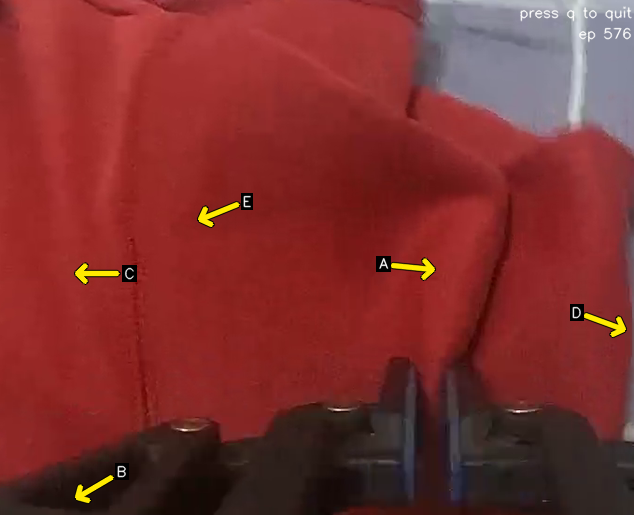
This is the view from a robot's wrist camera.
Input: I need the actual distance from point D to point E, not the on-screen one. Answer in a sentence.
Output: A string stretched from point D to point E would measure 11.2 cm.
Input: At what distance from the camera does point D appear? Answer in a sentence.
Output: The camera is separated from point D by 15.8 cm.
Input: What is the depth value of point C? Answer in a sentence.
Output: From the lens, point C is about 19.8 cm away.
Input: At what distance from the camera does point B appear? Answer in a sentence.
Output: Point B appears at a camera distance of 7.9 cm.
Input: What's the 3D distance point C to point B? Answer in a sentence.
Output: Point C and point B are 12.8 cm apart.
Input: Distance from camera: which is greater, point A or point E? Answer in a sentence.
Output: For point A versus point E, the deeper object is point E.
